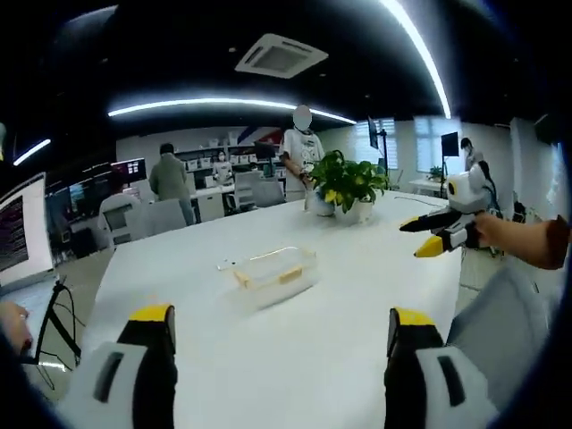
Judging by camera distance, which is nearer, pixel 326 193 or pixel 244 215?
pixel 326 193

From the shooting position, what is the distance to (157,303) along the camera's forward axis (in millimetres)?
372

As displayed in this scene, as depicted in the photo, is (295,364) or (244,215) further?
(244,215)

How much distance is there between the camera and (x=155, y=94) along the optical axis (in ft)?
7.480

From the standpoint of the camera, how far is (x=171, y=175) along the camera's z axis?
210.2cm

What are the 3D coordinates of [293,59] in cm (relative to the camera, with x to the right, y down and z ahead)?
(15.1, -225.8, 189.5)

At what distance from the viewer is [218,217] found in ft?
9.701

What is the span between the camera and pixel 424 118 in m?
3.615

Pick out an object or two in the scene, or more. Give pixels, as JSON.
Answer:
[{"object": "square air-conditioning vent", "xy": [281, 55]}]

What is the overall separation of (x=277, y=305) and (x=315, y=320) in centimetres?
9.4

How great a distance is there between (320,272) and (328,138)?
6.498 m

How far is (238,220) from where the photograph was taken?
108.0 cm

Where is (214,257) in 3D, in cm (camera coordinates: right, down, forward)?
(-23.9, 12.7, 62.6)

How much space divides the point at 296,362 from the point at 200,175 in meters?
5.507

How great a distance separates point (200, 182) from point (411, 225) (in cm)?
547.8

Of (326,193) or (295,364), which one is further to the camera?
(326,193)

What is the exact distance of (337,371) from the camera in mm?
209

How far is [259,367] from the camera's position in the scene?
229 millimetres
